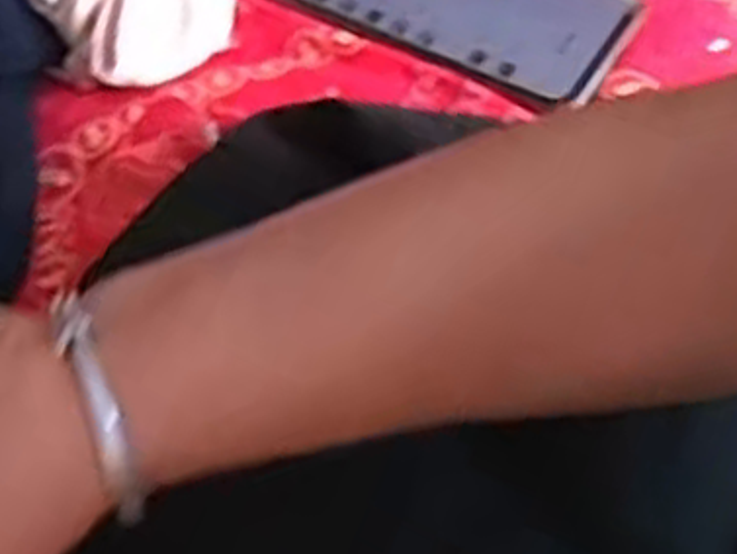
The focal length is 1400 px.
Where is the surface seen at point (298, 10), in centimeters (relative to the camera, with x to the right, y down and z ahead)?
(-3.2, -12.0, 62.5)

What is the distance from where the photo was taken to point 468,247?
1.124 feet

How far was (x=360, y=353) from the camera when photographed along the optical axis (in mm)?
341

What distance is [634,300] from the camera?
1.158 feet

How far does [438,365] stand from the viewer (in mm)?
350

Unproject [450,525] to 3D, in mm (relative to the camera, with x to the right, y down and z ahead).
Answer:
(26, 80, 469)

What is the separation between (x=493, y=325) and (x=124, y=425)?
9.3 cm

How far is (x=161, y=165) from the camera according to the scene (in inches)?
23.29

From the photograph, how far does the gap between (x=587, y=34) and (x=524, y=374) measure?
0.28 metres

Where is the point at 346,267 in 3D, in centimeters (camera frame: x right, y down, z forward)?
(-0.5, -0.3, 34.3)

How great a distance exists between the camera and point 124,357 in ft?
1.12

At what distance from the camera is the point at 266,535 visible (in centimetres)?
46.8

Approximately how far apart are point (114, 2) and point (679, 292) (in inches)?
13.20

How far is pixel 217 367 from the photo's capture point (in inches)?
13.34

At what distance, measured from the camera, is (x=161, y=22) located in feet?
1.96

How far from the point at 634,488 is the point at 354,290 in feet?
0.55

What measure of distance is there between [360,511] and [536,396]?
0.407 feet
